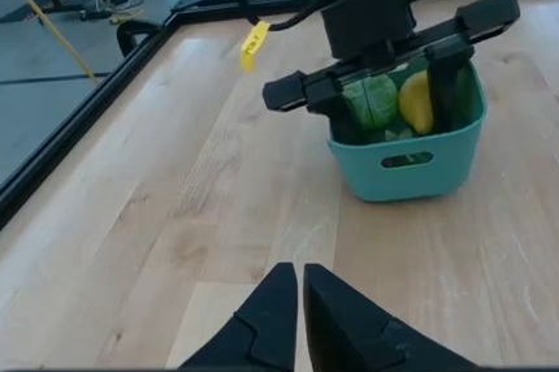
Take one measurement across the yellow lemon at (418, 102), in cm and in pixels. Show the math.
Physical span ≈ 2.3 cm
Edge pixels: (400, 105), (430, 101)
Span in the image = √((430 − 400)² + (105 − 101)²) = 30 px
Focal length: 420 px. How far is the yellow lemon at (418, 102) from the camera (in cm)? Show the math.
Distance from the camera = focal length × physical span ÷ span in the image = 420 × 2.3 ÷ 30 = 32.2 cm
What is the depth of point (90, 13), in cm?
420.8
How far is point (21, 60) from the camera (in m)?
3.62
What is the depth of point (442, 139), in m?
0.28
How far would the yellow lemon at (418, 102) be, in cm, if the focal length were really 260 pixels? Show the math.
Distance from the camera = focal length × physical span ÷ span in the image = 260 × 2.3 ÷ 30 = 19.9 cm
